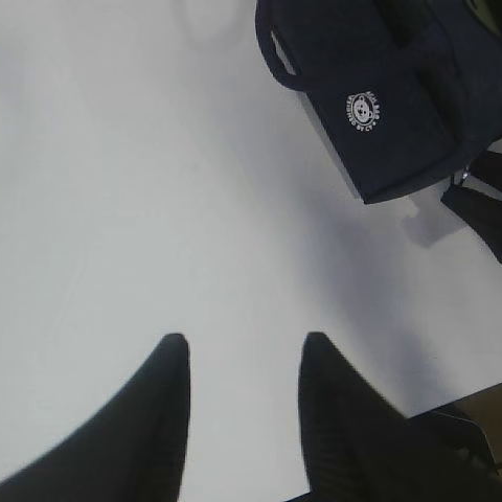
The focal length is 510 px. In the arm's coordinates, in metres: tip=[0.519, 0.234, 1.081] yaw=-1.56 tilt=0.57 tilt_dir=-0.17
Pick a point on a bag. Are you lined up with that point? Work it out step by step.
Bag: at (404, 95)
Where the gripper would land: (196, 345)
Offset right in the image ≈ 0.139 m
Offset up in the image ≈ 0.181 m
Image right, in the arm's axes = (cos(yaw), sin(yaw)) = (cos(-1.56), sin(-1.56)) = (0.011, -1.000)
Image up, in the arm's axes = (-sin(yaw), cos(yaw)) = (1.000, 0.011)
Move = offset right * image right + offset up * image up = 0.139 * (0.011, -1.000) + 0.181 * (1.000, 0.011) = (0.183, -0.137) m
Goal = tip + move = (0.519, 0.234) + (0.183, -0.137) = (0.702, 0.097) m
Distance to move = sqrt(0.183^2 + (-0.137)^2) = 0.229 m
Lined up (within 0.02 m)? 0.229 >= 0.02, so no
